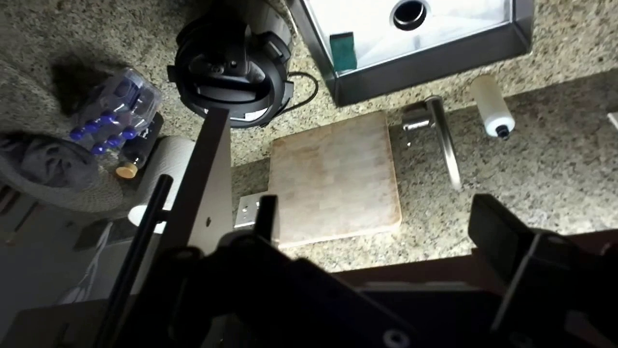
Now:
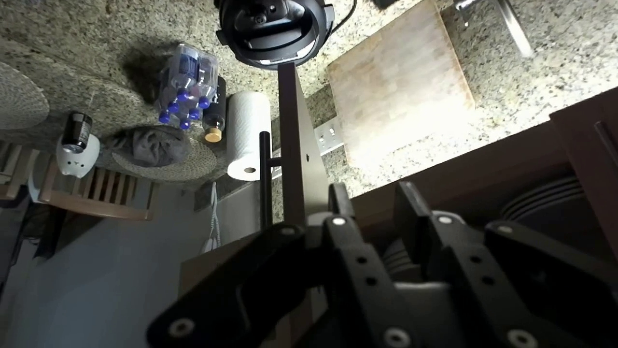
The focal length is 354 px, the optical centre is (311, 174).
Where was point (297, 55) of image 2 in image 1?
[244, 117]
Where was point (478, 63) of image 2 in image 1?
[412, 182]
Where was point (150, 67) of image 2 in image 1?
[84, 79]
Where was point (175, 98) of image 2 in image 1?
[98, 118]
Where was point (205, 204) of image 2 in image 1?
[90, 245]
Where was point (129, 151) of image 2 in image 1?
[18, 157]
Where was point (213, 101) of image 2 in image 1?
[141, 135]
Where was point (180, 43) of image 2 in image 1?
[128, 67]
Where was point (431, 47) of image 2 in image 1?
[374, 154]
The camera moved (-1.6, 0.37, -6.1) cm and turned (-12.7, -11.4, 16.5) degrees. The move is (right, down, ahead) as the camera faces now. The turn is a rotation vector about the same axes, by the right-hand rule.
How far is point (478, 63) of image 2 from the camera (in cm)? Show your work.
Match in image 1: (412, 182)
Lens distortion: small
Without the rotation = (412, 182) rotated by (12.7, 11.4, -16.5) degrees = (483, 57)
Shift in y = 57 - 63 = -6 px, too small to triangulate
Depth: about 91.1 cm
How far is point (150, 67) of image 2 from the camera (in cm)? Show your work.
Match in image 1: (84, 79)
Lens distortion: small
Without the rotation = (84, 79) rotated by (12.7, 11.4, -16.5) degrees = (135, 63)
Shift in x = 135 - 150 = -15 px
Pixels from centre = 135 - 311 = -176 px
Depth = (focal length * move right - pixels from centre * move ahead) / shift = (354 * (-1.6) - (-176) * (-6.1)) / (-15) = (-566.4 - 1073.6) / (-15) = -1640 / (-15) = 109.3 cm
